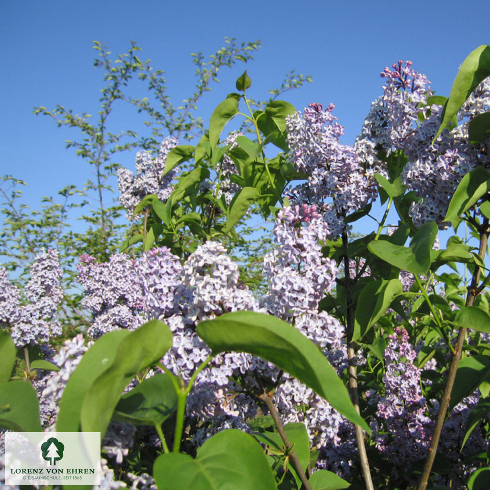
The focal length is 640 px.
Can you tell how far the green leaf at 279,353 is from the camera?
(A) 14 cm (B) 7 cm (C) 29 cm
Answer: (C)
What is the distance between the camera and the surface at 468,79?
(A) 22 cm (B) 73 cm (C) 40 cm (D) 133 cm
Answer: (C)
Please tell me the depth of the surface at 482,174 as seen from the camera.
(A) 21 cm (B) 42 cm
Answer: (B)
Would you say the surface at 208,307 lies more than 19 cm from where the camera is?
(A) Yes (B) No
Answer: (A)
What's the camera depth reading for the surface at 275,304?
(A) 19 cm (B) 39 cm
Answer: (B)
